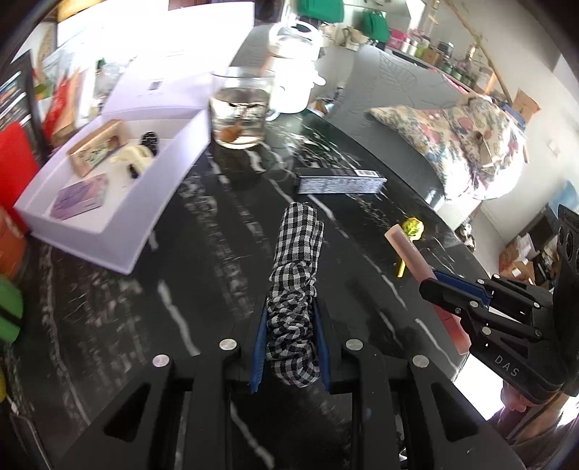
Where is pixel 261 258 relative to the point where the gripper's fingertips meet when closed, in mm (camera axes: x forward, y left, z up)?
(67, 24, 22)

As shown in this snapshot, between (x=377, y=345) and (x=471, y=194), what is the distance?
1.349 feet

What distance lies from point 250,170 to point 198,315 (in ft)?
0.609

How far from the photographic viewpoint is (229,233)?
20.7 cm

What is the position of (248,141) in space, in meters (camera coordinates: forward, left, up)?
(0.284, 0.056, 0.144)

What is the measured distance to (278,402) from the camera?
13.1cm

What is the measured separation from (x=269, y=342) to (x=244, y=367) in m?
0.030

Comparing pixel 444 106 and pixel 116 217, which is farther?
pixel 444 106

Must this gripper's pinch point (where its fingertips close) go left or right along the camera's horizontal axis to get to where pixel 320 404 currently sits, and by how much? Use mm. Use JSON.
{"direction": "right", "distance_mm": 24}

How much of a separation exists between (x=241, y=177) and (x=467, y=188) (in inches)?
17.20

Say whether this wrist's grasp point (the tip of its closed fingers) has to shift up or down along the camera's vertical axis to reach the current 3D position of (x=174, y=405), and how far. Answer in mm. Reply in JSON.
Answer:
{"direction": "down", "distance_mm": 21}

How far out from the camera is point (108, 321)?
0.135 m

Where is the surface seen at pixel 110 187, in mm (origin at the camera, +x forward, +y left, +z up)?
(210, 228, 73)

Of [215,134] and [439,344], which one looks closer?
[439,344]

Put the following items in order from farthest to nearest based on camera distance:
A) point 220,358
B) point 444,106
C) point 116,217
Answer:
point 444,106 → point 116,217 → point 220,358

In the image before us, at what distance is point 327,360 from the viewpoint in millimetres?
73

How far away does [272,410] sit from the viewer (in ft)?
0.416

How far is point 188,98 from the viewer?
9.46 inches

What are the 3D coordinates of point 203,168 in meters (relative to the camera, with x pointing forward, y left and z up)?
(0.255, 0.108, 0.096)

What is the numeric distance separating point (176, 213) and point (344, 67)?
2346 mm

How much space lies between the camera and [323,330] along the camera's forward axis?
0.089m

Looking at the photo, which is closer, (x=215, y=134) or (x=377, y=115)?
(x=215, y=134)

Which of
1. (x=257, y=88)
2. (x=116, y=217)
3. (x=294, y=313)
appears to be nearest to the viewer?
(x=294, y=313)

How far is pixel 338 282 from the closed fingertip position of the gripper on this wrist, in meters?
0.080

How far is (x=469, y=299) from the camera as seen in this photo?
115mm

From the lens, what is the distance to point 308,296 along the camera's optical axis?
11.0 centimetres

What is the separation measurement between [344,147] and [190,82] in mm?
273
